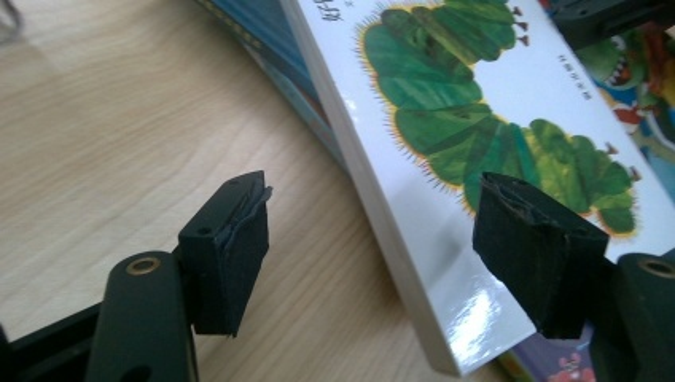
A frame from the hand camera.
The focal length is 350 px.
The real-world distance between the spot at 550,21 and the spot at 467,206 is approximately 12.1 cm.
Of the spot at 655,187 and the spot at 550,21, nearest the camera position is the spot at 655,187.
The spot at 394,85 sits 12.8 cm from the camera.
